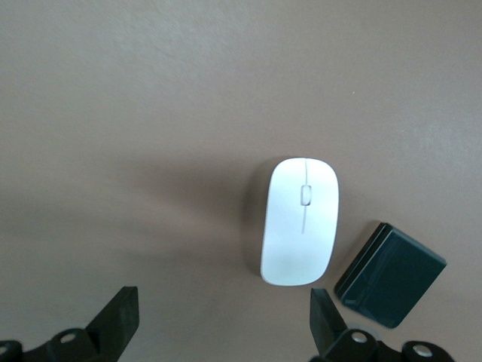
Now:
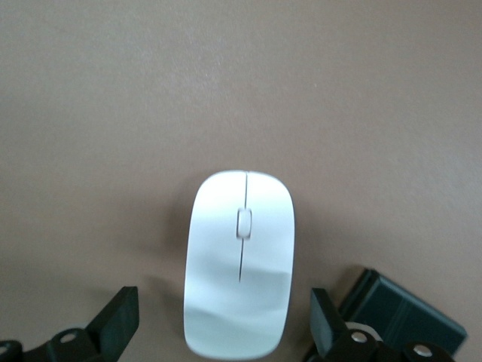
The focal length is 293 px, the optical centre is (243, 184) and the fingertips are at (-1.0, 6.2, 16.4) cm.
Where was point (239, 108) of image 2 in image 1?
[298, 111]
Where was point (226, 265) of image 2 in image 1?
[293, 223]
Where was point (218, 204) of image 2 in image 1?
[288, 182]
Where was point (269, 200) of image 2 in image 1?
[322, 179]
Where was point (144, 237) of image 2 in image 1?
[231, 203]
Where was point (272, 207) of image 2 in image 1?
[323, 183]
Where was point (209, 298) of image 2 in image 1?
[281, 246]
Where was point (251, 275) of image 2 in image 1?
[310, 230]
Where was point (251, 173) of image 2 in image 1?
[308, 160]
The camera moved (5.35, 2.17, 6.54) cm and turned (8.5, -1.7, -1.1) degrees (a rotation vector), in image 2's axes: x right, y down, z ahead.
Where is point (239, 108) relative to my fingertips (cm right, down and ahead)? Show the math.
In image 1: (298, 111)
Lens distortion: small
Corrected for the turn = (298, 111) rotated by (-8.5, 1.7, 1.1) degrees = (307, 157)
Shift in x = 307 - 239 = 68 px
Pixels from centre = 307 - 243 = 64 px
Depth = (focal length * move right - pixels from centre * move ahead) / shift = (293 * 5.35 - 64 * 6.54) / 68 = (1567.55 - 418.56) / 68 = 1148.99 / 68 = 16.9 cm
Right of the camera = (x - centre x) * depth / focal length = (239 - 243) * 16.9 / 293 = -0.2 cm
Down from the camera = (y - centre y) * depth / focal length = (108 - 184) * 16.9 / 293 = -4.4 cm
From the fingertips = (right, down, depth) - fingertips = (-0.2, -4.4, 16.9) - (-1.0, 6.2, 16.4) = (0.8, -10.6, 0.5) cm
Is that point where the fingertips would close? no
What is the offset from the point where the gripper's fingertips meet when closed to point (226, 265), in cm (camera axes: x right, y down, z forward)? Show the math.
In image 1: (293, 223)
Lens distortion: small
Corrected for the turn = (293, 223) rotated by (-8.5, 1.7, 1.1) degrees = (303, 270)
Shift in x = 303 - 226 = 77 px
Pixels from centre = 303 - 243 = 60 px
Depth = (focal length * move right - pixels from centre * move ahead) / shift = (293 * 5.35 - 60 * 6.54) / 77 = (1567.55 - 392.4) / 77 = 1175.15 / 77 = 15.3 cm
Right of the camera = (x - centre x) * depth / focal length = (226 - 243) * 15.3 / 293 = -0.9 cm
Down from the camera = (y - centre y) * depth / focal length = (265 - 184) * 15.3 / 293 = 4.2 cm
From the fingertips = (right, down, depth) - fingertips = (-0.9, 4.2, 15.3) - (-1.0, 6.2, 16.4) = (0.1, -2.0, -1.1) cm
Is that point where the fingertips would close? no
